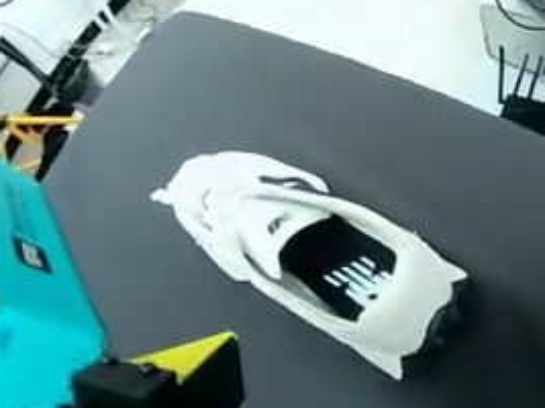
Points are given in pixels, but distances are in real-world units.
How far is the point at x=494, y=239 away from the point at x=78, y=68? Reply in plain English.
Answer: About 235.5 centimetres apart.
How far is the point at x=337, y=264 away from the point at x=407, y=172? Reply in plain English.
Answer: About 10.7 centimetres apart.
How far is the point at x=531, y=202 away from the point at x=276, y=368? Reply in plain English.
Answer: About 24.5 centimetres apart.
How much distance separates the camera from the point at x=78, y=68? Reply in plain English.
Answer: The camera is 212.6 centimetres from the point at x=78, y=68.
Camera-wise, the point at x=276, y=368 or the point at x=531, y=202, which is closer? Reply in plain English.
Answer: The point at x=531, y=202 is closer.
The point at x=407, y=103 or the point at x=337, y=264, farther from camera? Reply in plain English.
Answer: That's the point at x=407, y=103.
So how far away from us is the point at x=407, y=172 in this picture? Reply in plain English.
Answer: Approximately 34.9 centimetres.
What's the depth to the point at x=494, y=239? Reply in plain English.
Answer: The camera is 28.8 centimetres from the point at x=494, y=239.
